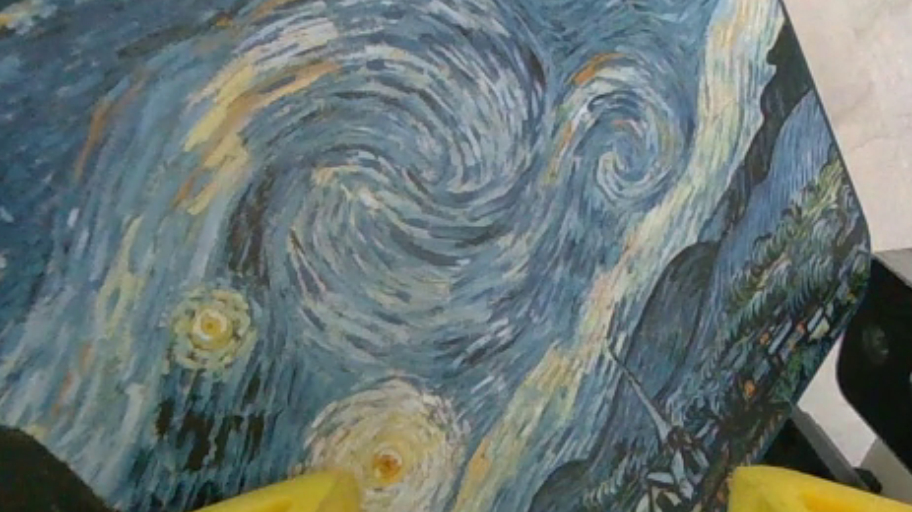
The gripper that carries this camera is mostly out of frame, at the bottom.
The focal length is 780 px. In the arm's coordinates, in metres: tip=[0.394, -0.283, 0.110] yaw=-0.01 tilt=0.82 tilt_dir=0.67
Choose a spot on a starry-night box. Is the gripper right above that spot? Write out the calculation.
Starry-night box: at (412, 178)
Going straight down, the gripper lands at: (471, 480)
Error right in the picture ≈ -0.010 m
Error up in the picture ≈ 0.040 m
Picture right, in the arm's axes = (cos(yaw), sin(yaw)) = (cos(-0.01), sin(-0.01)) = (1.000, -0.010)
Picture up, in the arm's axes = (-sin(yaw), cos(yaw)) = (0.010, 1.000)
Move = error right · picture right + error up · picture up = -0.010 · (1.000, -0.010) + 0.040 · (0.010, 1.000) = (-0.010, 0.040) m
New position = tip + move = (0.394, -0.283) + (-0.010, 0.040) = (0.384, -0.243) m
Length of the move = √((-0.010)² + 0.040²) = 0.041 m
Lined up (within 0.02 m)? 0.041 ≥ 0.02, so no
